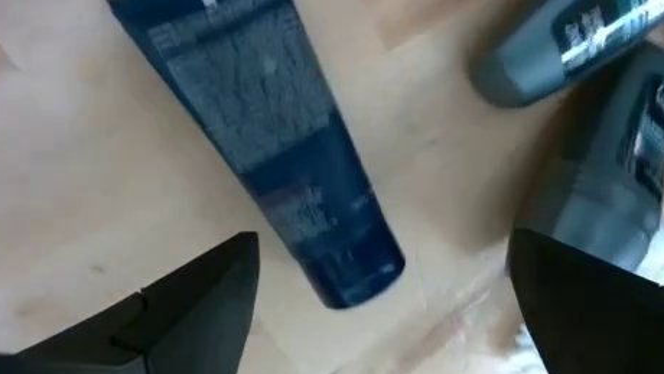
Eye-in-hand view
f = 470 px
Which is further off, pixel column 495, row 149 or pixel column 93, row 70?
Pixel column 495, row 149.
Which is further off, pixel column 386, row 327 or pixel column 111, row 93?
Pixel column 386, row 327.
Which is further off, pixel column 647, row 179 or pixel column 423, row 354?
Pixel column 423, row 354.
